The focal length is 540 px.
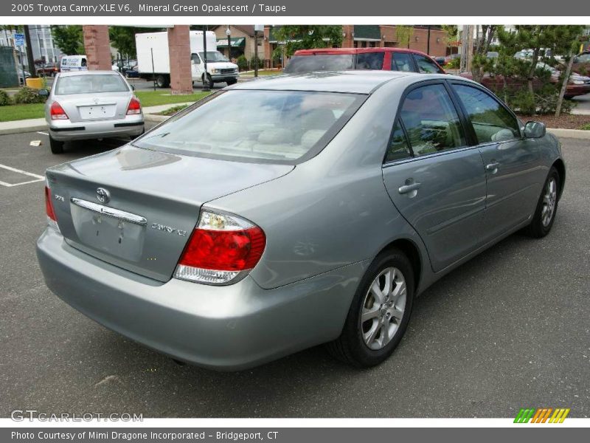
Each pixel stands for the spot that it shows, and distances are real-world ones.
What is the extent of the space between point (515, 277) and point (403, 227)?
6.04 feet

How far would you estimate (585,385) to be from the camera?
2.89 m

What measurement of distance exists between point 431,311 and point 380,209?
1268mm

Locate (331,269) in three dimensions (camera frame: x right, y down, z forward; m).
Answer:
(0.18, 0.23, 2.59)

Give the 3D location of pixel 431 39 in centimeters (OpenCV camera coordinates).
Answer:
(1911, -2554, 7575)

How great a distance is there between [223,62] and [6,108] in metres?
15.3

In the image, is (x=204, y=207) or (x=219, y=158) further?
(x=219, y=158)

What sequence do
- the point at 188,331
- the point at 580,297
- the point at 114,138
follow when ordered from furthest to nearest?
the point at 114,138
the point at 580,297
the point at 188,331

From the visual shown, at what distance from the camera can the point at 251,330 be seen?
229 cm

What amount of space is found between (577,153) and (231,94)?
8.25 meters

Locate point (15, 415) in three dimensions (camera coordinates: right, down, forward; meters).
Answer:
(-1.40, 0.97, 2.69)

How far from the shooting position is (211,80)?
29.6 meters

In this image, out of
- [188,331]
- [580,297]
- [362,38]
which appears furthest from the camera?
[362,38]

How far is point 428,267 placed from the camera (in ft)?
11.1

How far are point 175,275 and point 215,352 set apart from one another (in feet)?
1.27

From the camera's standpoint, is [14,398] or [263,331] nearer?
[263,331]

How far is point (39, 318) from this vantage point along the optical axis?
144 inches

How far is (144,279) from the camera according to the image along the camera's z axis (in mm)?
2500

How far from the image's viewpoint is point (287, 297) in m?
2.40

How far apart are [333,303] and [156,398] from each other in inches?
42.2

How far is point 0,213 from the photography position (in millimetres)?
6316

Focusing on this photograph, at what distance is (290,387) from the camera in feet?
9.57

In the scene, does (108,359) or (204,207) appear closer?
(204,207)
